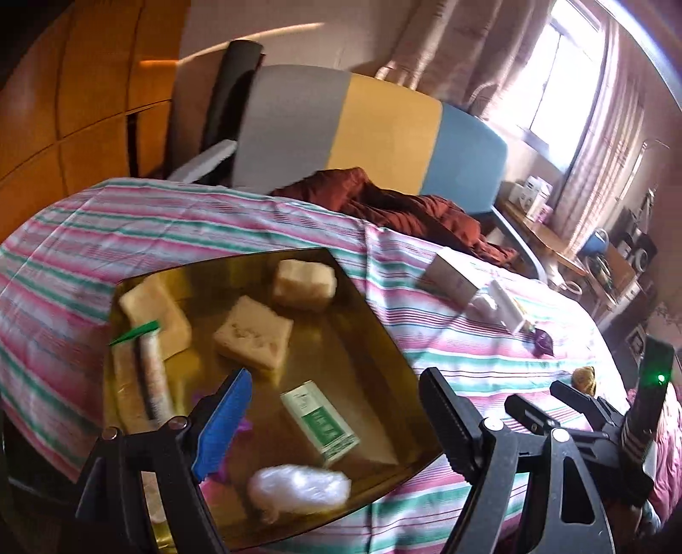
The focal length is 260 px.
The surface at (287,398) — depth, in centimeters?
20.7 cm.
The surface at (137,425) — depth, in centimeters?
15.7 cm.
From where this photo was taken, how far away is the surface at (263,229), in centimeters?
42.5 cm.
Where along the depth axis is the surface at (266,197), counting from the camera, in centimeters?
51.0 cm.
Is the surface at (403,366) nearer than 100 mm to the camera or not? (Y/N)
N.
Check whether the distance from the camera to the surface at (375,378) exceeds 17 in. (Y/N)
N.
